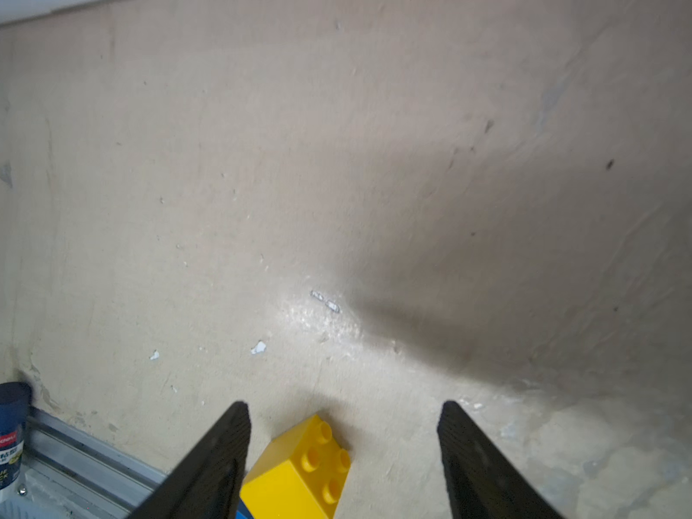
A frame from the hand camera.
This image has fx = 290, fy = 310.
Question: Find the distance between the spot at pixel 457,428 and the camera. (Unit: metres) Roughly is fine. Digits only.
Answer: 0.08

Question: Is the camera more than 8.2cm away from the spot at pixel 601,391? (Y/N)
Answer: Y.

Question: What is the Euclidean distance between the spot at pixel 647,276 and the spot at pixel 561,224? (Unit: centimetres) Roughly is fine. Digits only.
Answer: 3

